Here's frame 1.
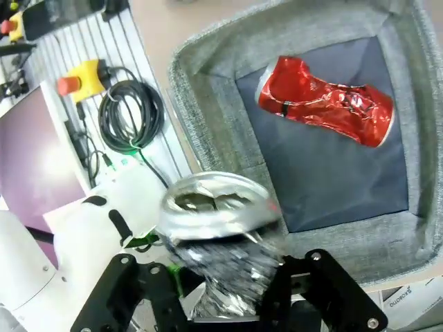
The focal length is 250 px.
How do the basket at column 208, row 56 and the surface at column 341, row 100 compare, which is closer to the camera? the surface at column 341, row 100
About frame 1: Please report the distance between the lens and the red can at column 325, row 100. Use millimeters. 200mm
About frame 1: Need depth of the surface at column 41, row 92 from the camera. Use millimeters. 498mm
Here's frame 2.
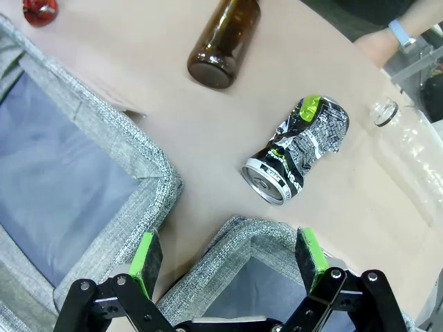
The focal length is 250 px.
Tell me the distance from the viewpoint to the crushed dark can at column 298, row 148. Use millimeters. 240mm
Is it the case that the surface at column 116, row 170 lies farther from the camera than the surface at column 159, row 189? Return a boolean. true
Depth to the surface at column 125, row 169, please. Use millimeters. 247mm
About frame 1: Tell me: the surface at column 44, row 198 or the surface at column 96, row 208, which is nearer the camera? the surface at column 96, row 208
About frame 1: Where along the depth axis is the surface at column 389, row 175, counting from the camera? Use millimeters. 236mm
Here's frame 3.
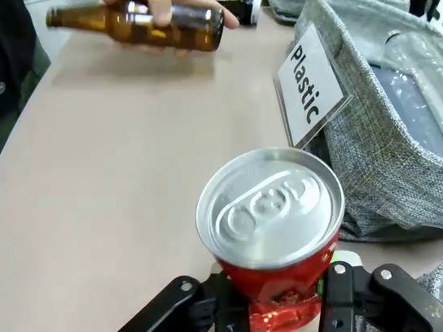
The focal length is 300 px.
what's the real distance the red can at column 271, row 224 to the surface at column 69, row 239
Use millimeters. 186mm
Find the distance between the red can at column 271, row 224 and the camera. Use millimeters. 86mm
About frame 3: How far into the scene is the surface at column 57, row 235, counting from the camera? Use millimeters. 209mm
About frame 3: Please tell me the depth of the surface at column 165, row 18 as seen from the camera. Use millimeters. 266mm
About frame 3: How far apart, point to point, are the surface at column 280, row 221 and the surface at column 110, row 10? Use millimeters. 288mm
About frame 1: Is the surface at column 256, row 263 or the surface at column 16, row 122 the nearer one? the surface at column 256, row 263
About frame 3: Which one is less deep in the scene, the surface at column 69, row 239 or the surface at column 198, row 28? the surface at column 69, row 239
